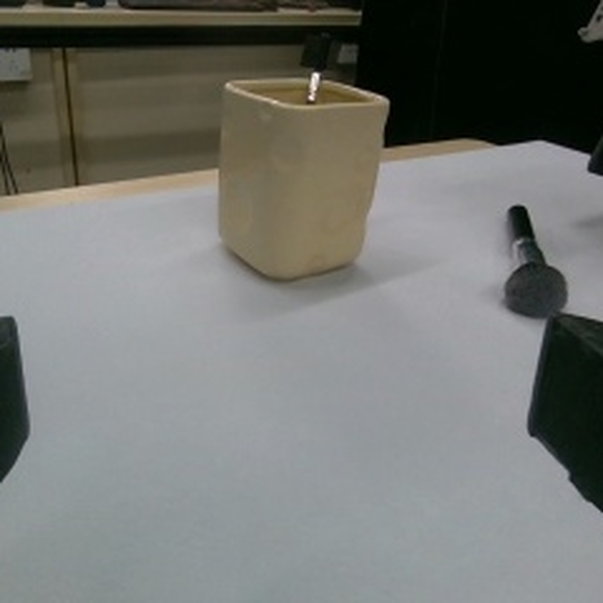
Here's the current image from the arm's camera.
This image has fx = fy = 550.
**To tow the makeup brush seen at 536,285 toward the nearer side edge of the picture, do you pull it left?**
no

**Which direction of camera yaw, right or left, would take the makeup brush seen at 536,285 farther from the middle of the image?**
left

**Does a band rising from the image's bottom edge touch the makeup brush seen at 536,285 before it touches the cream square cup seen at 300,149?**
yes

